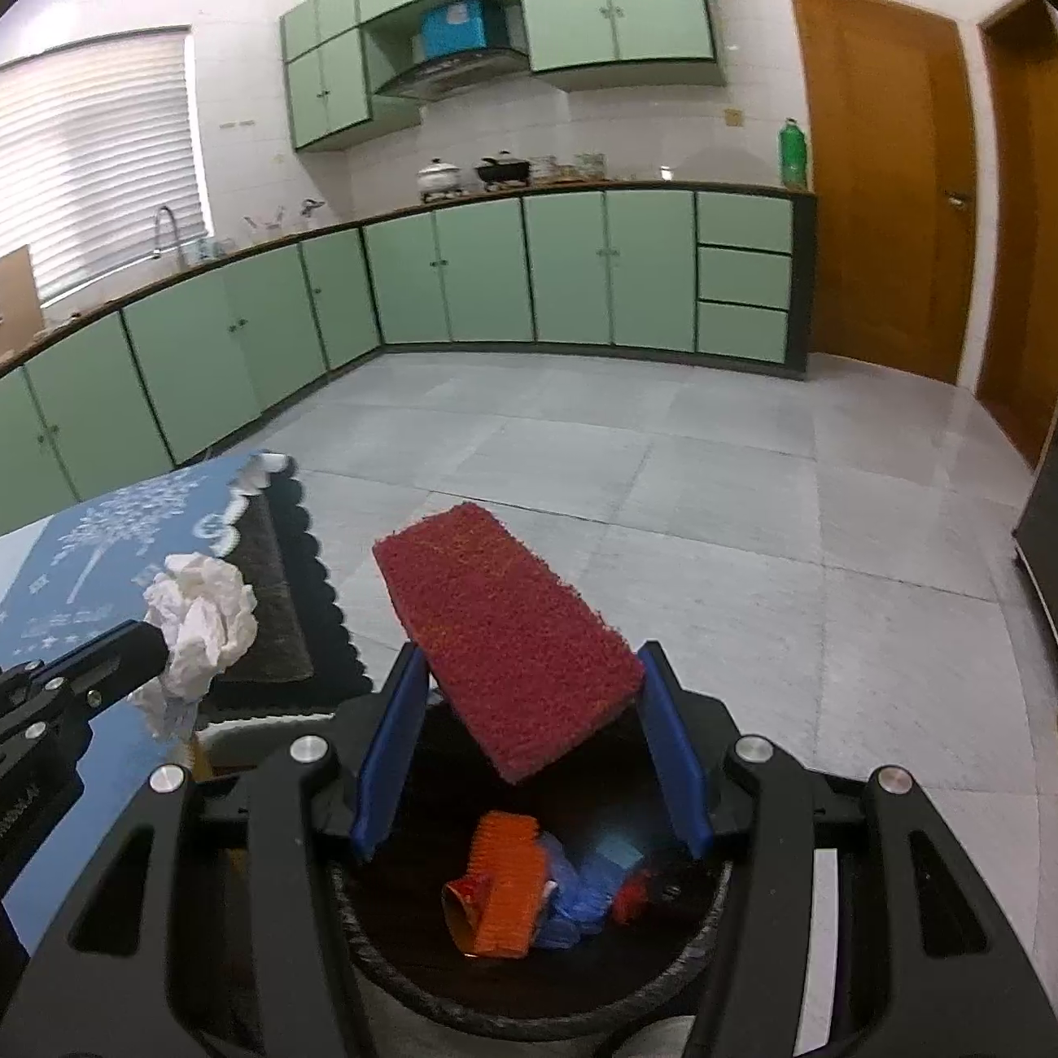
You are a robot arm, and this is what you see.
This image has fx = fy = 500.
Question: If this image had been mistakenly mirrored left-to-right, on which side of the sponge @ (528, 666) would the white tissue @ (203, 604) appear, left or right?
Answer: right

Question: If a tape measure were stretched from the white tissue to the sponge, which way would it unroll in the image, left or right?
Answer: right

